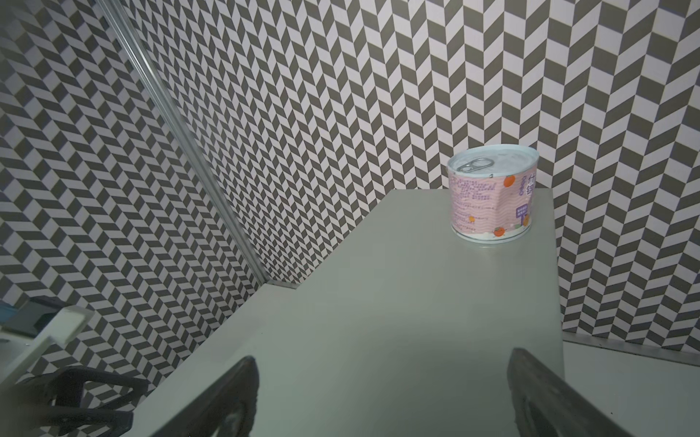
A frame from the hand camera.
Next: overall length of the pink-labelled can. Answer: 90 mm or so.
